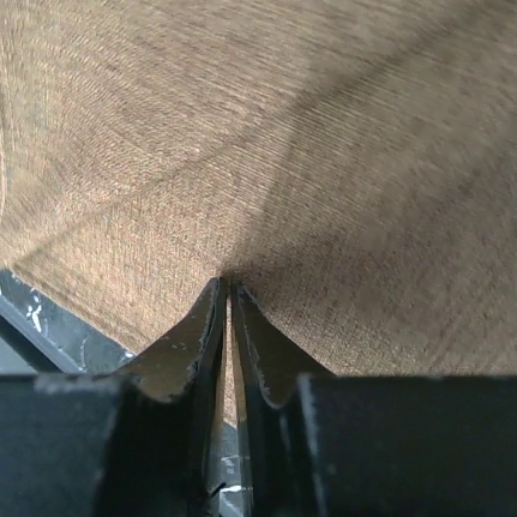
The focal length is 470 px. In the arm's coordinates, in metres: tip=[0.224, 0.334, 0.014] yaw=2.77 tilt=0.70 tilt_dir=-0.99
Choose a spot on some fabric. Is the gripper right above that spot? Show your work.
Fabric: pixel (358, 127)
Going straight down, the gripper lands at: (230, 290)
Error right in the picture ≈ 0.036 m
Error up in the picture ≈ 0.059 m
Picture right, in the arm's axes = (cos(yaw), sin(yaw)) = (cos(2.77), sin(2.77)) = (-0.932, 0.363)
Picture up, in the arm's axes = (-sin(yaw), cos(yaw)) = (-0.363, -0.932)
Move = error right × picture right + error up × picture up = 0.036 × (-0.932, 0.363) + 0.059 × (-0.363, -0.932) = (-0.055, -0.042) m
Target = tip + move = (0.224, 0.334) + (-0.055, -0.042) = (0.169, 0.292) m
Distance to move = √((-0.055)² + (-0.042)²) = 0.069 m
Lined up (within 0.02 m)? 0.069 ≥ 0.02, so no
